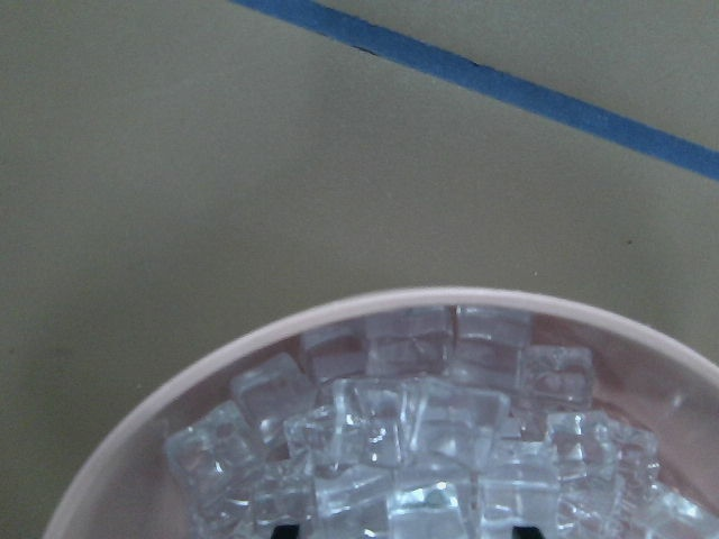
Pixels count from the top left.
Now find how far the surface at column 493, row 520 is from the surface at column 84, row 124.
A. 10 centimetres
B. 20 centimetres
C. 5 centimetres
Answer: B. 20 centimetres
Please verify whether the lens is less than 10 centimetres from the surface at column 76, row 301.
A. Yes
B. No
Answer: B. No
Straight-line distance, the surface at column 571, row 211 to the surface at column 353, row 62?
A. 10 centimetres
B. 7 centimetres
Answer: A. 10 centimetres
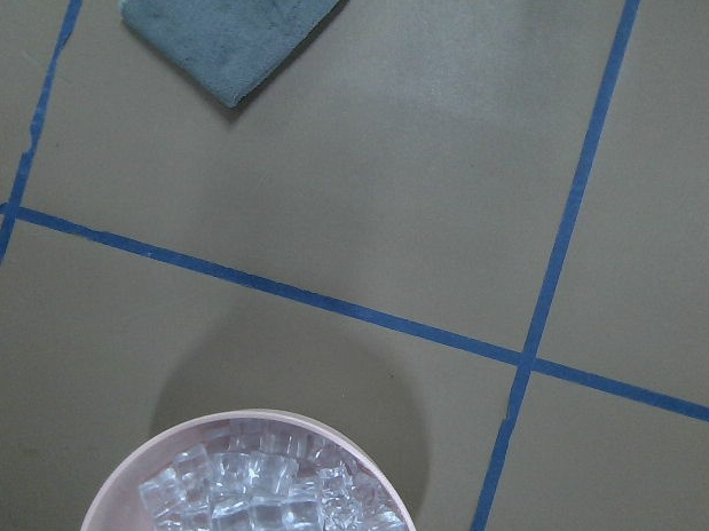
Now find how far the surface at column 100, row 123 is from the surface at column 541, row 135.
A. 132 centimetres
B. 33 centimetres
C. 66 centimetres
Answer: B. 33 centimetres
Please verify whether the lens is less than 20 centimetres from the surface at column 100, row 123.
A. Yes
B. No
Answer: B. No
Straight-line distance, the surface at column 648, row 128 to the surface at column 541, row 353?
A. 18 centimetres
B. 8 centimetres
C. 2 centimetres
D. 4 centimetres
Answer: A. 18 centimetres
